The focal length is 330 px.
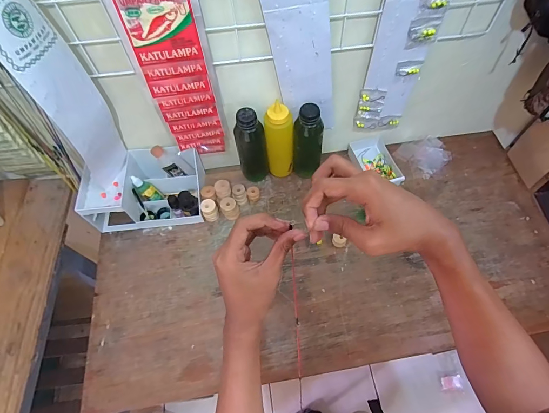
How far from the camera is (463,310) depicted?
29.4 centimetres

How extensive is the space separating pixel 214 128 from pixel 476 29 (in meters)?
0.516

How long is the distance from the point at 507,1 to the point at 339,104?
1.071ft

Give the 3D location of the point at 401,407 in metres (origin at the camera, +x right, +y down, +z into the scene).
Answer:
(0.492, 0.777, 1.194)

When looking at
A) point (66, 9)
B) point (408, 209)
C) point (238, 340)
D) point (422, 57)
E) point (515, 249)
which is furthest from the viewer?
point (515, 249)

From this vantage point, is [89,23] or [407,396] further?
[407,396]

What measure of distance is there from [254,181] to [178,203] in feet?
0.602

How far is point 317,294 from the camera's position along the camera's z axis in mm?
649

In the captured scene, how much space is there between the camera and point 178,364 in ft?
1.946

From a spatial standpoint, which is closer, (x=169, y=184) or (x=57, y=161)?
(x=57, y=161)

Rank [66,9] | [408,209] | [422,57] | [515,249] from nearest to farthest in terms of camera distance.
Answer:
[408,209] → [66,9] → [422,57] → [515,249]

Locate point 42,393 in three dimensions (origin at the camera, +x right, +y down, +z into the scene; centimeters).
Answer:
(-81.7, 66.4, 117.4)

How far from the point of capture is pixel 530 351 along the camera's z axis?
0.951ft

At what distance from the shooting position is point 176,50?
51.3cm

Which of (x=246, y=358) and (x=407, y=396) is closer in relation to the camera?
(x=246, y=358)

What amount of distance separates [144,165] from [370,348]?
0.624 m

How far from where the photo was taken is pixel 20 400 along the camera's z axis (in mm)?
519

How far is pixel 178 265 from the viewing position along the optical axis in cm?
69.0

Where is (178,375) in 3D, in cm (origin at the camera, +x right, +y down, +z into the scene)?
(-17.1, 30.5, 58.4)

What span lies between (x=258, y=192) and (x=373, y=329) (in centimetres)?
38.0

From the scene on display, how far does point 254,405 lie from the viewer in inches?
13.01

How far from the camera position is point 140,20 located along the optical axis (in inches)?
18.89

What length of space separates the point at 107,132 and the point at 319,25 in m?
0.419
